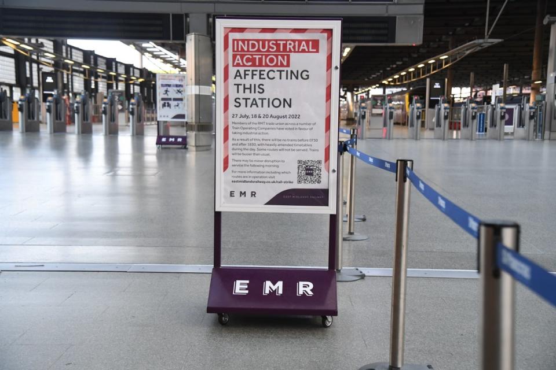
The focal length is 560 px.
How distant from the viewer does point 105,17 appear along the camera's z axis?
12.5 m

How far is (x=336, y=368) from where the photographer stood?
99.6 inches

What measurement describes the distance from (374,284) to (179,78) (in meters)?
12.7

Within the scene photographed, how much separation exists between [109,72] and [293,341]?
1236 inches

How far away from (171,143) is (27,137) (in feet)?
23.0

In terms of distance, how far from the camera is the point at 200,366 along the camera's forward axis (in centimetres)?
253

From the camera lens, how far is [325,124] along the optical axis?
3113 mm

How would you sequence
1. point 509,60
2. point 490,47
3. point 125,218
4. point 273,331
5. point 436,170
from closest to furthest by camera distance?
point 273,331
point 125,218
point 436,170
point 490,47
point 509,60

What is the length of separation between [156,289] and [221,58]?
58.9 inches

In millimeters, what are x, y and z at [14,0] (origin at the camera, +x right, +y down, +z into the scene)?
(-5632, -3938, 12039)

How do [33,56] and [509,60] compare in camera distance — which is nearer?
[33,56]

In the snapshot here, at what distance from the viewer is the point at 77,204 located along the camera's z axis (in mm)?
6223

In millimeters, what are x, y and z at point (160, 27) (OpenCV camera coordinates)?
(-2686, -3614, 12914)

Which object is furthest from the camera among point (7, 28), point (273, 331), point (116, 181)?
point (7, 28)

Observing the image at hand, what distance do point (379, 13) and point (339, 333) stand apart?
1044 centimetres

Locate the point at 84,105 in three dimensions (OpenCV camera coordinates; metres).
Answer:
(-7.56, -3.12, 22.08)

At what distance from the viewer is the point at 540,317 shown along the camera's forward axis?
3.12 m

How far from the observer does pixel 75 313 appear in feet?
10.2

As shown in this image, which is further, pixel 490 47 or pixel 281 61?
pixel 490 47

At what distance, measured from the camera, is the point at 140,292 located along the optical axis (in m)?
3.47

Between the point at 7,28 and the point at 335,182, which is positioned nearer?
the point at 335,182

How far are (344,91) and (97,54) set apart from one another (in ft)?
88.2

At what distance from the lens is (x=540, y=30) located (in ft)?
94.7
